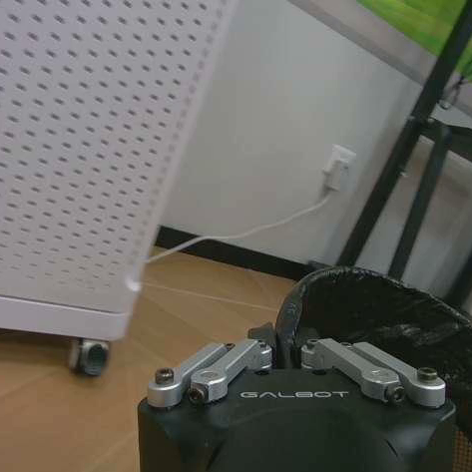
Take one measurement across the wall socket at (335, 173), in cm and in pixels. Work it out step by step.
Actual size: about 12.9 cm
Edges: (330, 189), (345, 148)
Size in the image = sqrt((345 - 330)^2 + (189 - 148)^2) = 44 px
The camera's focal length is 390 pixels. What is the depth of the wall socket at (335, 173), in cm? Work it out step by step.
Distance = focal length * actual size / size in the image = 390 * 12.9 / 44 = 114.3 cm
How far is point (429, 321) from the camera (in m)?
0.294
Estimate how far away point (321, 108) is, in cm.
108.1
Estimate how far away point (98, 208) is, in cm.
44.9
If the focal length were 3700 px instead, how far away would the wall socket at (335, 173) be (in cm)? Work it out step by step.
Distance = focal length * actual size / size in the image = 3700 * 12.9 / 44 = 1084.8 cm
